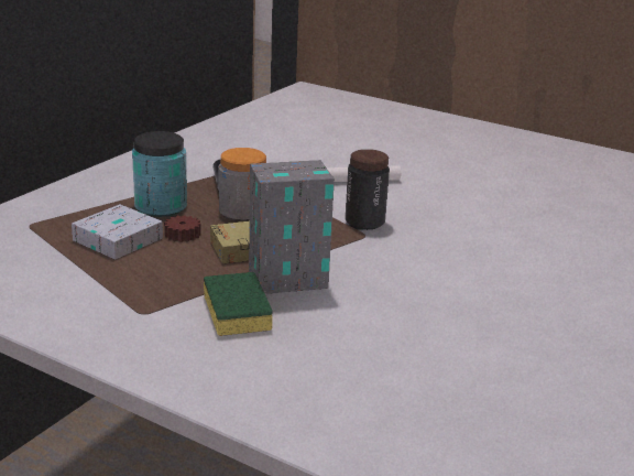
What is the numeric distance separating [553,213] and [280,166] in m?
0.540

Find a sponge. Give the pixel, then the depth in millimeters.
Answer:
(237, 303), 1164 millimeters

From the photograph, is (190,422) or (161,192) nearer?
(190,422)

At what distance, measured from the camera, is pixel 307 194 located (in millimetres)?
1195

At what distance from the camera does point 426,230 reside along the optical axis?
1.451 m

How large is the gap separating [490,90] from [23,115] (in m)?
0.928

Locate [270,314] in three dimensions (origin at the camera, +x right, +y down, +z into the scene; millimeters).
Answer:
(-58, 95, 1152)

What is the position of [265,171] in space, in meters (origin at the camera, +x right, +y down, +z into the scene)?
(-0.067, -0.087, 1.207)

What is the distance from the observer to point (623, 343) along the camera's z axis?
1.174 meters

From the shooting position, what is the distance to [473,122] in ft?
6.370

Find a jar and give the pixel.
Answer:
(367, 188)

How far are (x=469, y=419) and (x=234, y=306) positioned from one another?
324 millimetres

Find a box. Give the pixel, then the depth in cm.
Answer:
(117, 231), 133.0 cm

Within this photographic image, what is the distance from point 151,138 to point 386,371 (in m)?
0.574

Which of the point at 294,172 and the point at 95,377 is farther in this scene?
the point at 294,172

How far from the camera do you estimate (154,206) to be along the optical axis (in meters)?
1.438

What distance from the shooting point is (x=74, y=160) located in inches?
71.03

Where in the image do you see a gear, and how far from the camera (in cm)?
(182, 228), 137.2 cm

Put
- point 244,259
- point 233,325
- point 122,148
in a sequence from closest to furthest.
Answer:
point 233,325, point 244,259, point 122,148

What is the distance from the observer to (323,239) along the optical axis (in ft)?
4.036

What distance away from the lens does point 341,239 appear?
4.612 feet
